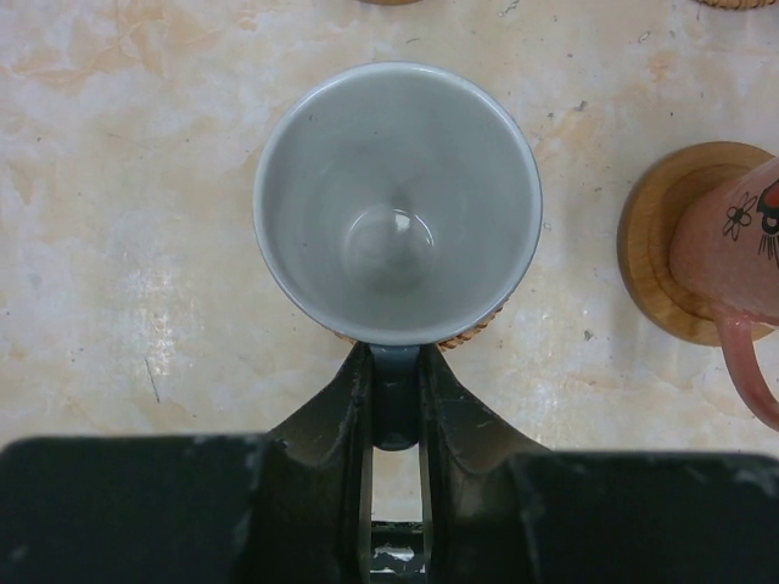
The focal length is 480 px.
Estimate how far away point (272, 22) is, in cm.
20.4
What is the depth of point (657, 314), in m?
0.206
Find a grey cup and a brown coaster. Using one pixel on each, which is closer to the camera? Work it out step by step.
Grey cup: pixel (398, 183), depth ≈ 14.9 cm
Brown coaster: pixel (694, 170), depth ≈ 20.6 cm
Depths: 14.9 < 20.6
Answer: grey cup
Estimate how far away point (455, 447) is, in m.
0.071
